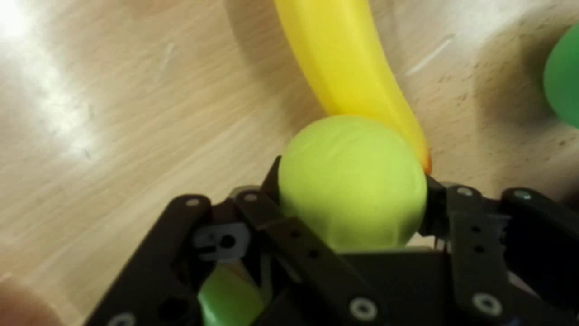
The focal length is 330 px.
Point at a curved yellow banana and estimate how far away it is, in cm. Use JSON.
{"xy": [328, 25], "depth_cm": 12.9}
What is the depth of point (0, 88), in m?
0.16
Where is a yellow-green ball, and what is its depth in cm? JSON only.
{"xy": [353, 179], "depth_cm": 12.2}
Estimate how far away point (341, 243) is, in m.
0.12
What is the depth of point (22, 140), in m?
0.17
